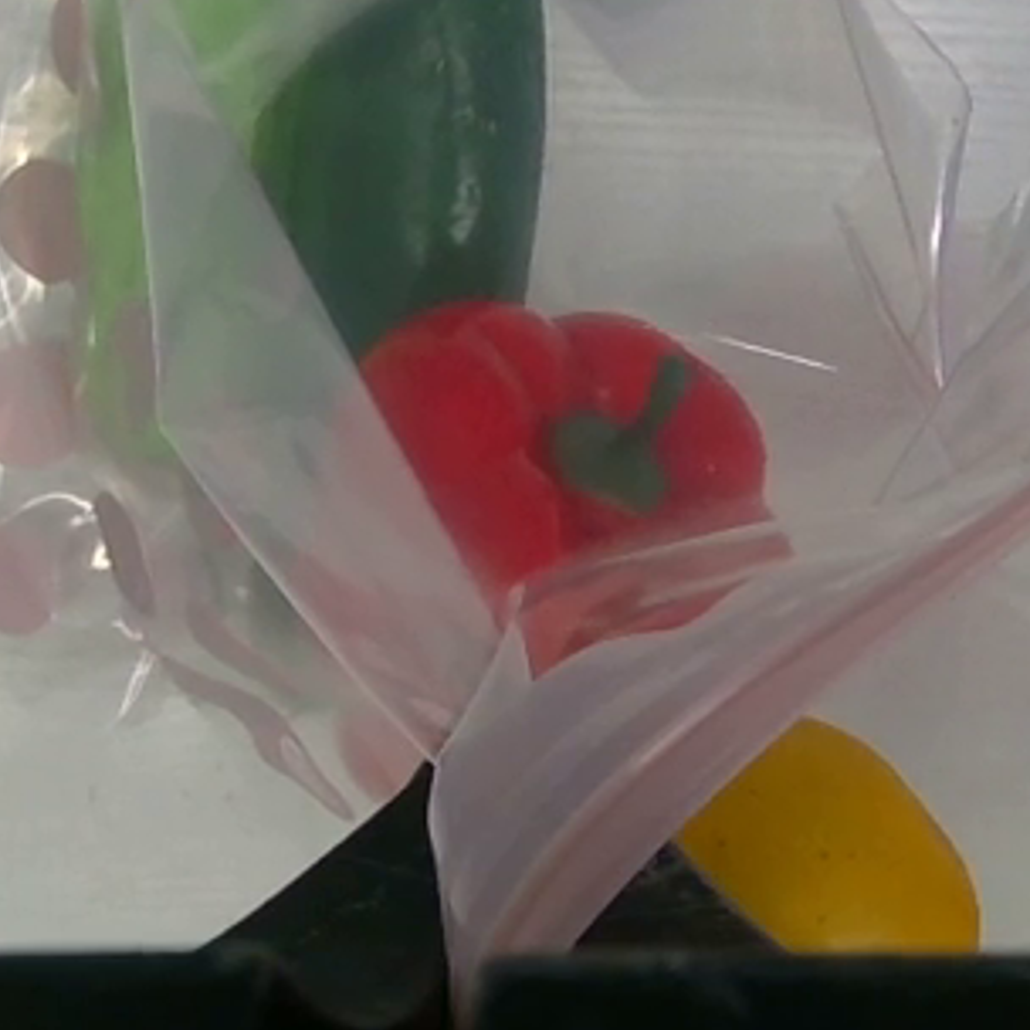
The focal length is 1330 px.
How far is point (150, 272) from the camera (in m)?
0.285
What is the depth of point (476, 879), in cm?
9.0
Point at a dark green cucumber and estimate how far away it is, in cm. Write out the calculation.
Location: (398, 147)
Opposite edges: (269, 108), (543, 108)
Apparent size = 543 - 269 = 274 px
True size ≈ 6.1 cm
Distance from the camera = focal length × true size / apparent size = 1330 × 6.1 / 274 = 29.6 cm
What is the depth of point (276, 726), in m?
0.327
